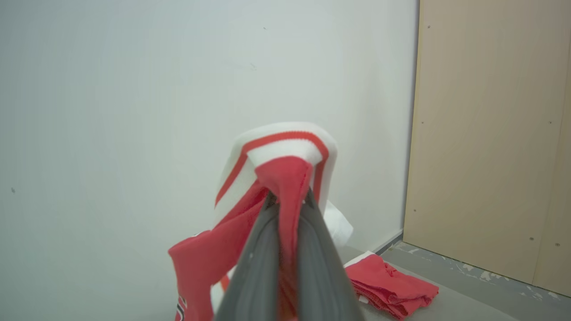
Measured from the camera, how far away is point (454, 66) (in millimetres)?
901

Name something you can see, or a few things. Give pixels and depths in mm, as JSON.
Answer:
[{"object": "wooden panel", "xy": [490, 133], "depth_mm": 856}]

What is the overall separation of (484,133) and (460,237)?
0.515 m

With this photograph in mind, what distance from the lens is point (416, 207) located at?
46.43 inches

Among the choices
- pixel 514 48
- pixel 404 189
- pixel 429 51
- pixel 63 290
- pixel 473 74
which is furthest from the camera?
pixel 404 189

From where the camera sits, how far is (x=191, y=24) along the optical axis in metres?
0.457

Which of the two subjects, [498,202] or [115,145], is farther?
[498,202]

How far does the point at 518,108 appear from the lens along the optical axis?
0.753 metres

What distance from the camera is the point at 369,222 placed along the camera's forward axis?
3.309 feet

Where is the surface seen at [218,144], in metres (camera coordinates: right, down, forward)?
(-0.170, -0.060, 0.537)

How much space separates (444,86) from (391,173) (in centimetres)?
45.8

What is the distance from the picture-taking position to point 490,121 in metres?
0.845

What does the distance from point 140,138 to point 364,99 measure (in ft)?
2.610

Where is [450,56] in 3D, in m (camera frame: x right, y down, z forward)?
(0.713, -0.488, 0.904)

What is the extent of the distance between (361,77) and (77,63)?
851mm

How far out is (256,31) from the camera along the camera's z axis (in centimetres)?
54.7

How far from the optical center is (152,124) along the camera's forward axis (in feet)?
1.456
